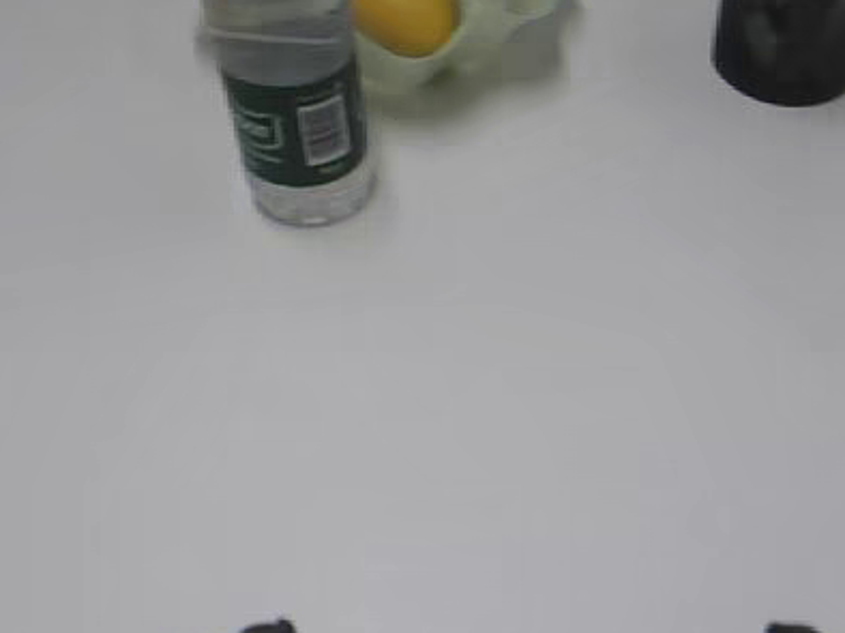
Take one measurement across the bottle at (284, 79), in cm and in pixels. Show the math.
Actual size ≈ 5.4 cm
Opposite edges: (225, 88), (357, 69)
Size in the image = √((357 − 225)² + (88 − 69)²) = 133 px
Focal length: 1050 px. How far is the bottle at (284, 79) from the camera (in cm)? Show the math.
Depth = focal length × actual size / size in the image = 1050 × 5.4 / 133 = 42.6 cm
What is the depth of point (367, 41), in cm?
51.2
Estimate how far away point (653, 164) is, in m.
0.517
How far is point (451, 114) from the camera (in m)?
0.532
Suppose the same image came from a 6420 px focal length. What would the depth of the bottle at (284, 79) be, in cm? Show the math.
Depth = focal length × actual size / size in the image = 6420 × 5.4 / 133 = 260.7 cm
